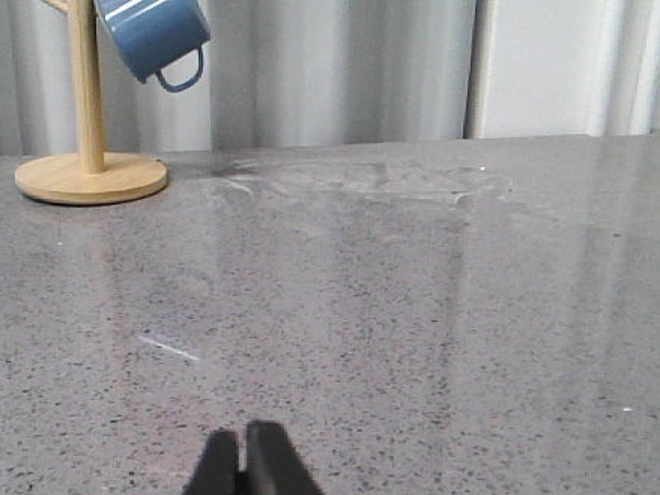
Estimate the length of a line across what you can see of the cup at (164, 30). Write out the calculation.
Physical size ≈ 6.9 cm
Edges: (120, 53), (202, 12)
Size in pixels = √((202 − 120)² + (53 − 12)²) = 92 px
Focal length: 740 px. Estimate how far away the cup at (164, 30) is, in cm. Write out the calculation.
Depth = focal length × physical size ÷ size in pixels = 740 × 6.9 ÷ 92 = 55.5 cm
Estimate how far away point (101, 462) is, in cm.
28.1
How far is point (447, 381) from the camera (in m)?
0.33
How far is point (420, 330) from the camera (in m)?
0.38
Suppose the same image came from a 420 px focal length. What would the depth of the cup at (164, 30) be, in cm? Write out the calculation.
Depth = focal length × physical size ÷ size in pixels = 420 × 6.9 ÷ 92 = 31.5 cm
